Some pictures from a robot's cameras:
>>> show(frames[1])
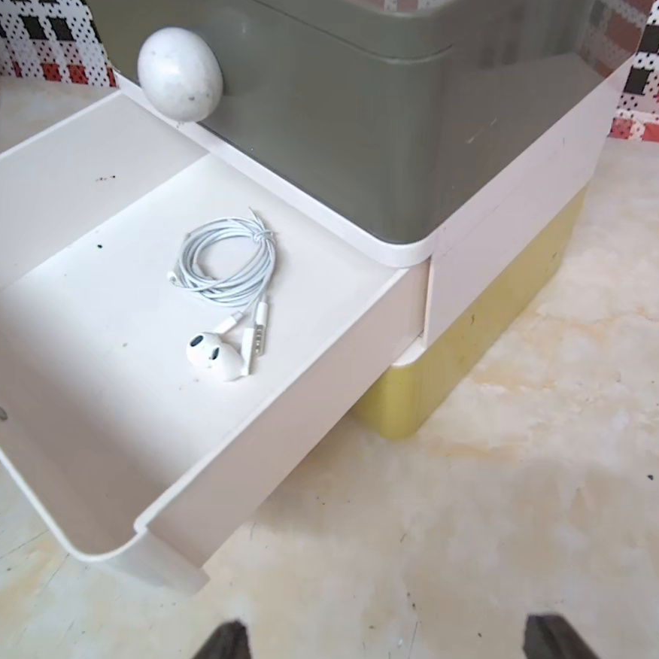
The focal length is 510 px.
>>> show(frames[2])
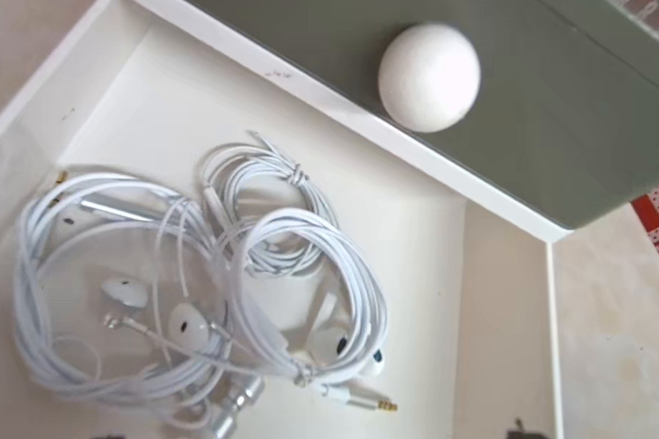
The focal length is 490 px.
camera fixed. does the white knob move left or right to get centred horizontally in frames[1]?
Right.

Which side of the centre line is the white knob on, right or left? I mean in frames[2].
Right.

